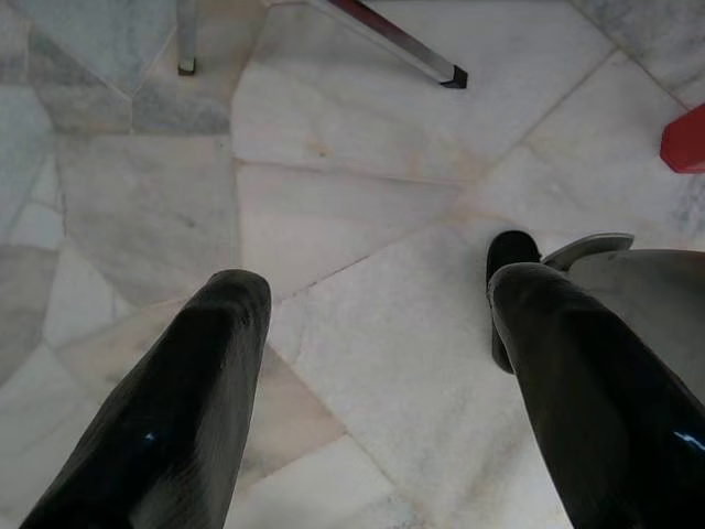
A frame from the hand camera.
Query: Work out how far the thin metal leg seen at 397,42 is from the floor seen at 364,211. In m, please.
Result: They're about 0.229 m apart.
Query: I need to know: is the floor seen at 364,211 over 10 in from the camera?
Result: Yes
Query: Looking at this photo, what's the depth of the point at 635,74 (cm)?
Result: The camera is 58.5 cm from the point at 635,74.
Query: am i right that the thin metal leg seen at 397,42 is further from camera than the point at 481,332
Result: No
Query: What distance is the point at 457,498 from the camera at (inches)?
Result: Estimated at 25.3 in.
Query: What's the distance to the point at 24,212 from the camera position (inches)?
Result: The point at 24,212 sits about 28.7 in away.
